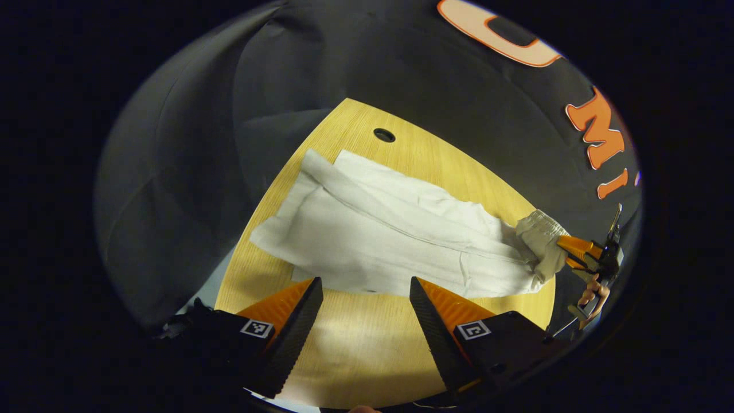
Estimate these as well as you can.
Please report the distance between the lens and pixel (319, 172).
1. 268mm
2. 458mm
1

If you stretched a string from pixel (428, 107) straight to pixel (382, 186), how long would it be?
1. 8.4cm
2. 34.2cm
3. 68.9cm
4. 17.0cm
2

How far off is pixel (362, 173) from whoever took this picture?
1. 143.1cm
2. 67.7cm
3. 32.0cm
3

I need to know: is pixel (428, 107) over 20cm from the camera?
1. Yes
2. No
1

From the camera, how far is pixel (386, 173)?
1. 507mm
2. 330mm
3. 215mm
2

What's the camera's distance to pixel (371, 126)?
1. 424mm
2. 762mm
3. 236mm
1

